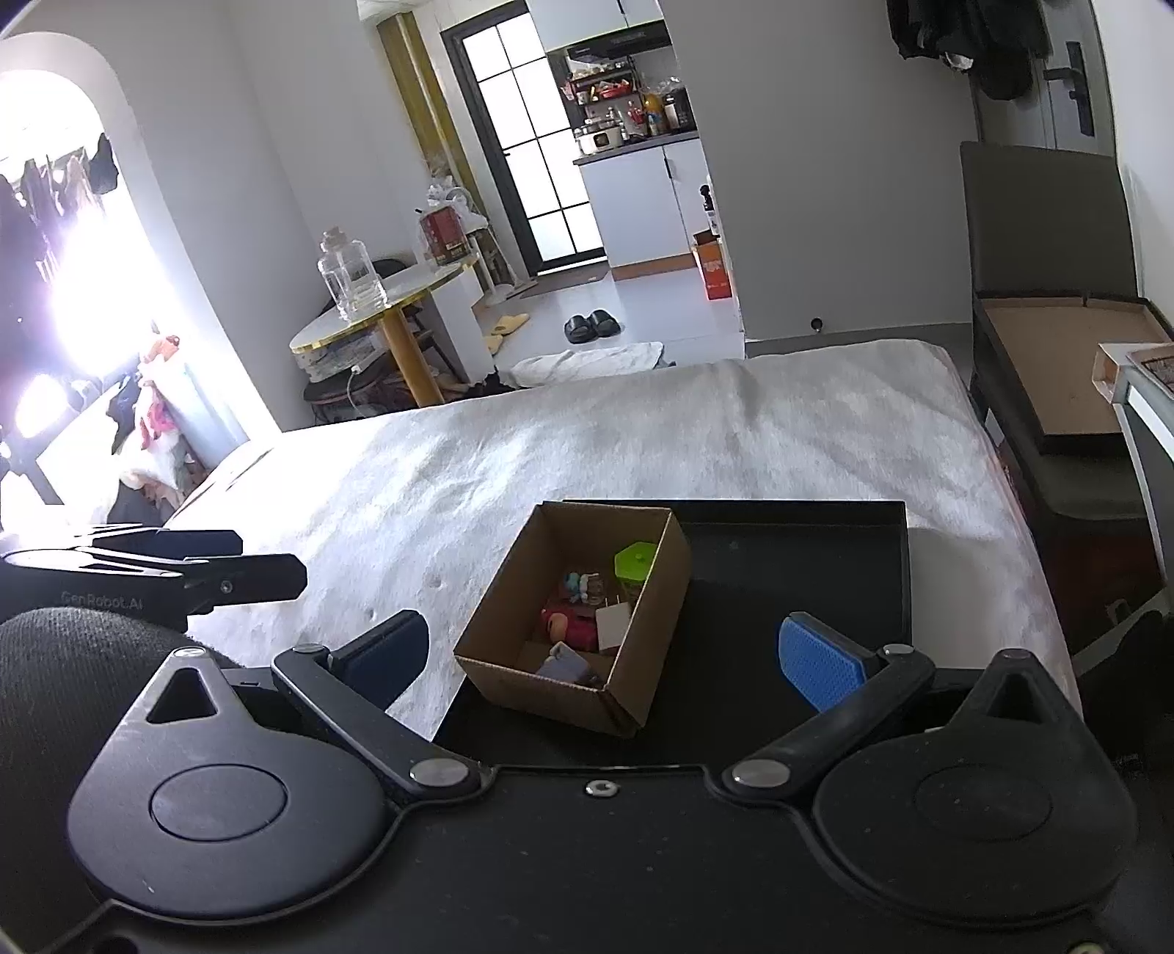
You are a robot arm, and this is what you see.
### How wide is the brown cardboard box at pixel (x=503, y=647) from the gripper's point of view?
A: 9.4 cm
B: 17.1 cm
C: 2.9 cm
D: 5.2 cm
B: 17.1 cm

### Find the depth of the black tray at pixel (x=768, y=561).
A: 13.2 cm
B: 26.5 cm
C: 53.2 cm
C: 53.2 cm

